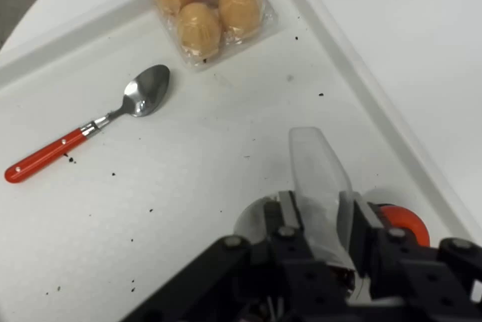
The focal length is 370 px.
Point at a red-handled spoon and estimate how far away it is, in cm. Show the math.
Pixel: (90, 127)
Edge pixels: (21, 182), (170, 75)
Size in pixels = √((170 - 21)² + (182 - 75)²) = 183 px
Real size ≈ 18.3 cm
Distance from the camera = focal length · real size / size in pixels = 370 · 18.3 / 183 = 37.0 cm
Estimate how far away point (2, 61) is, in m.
0.364
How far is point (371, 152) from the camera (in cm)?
37.7
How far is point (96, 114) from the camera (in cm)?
37.9
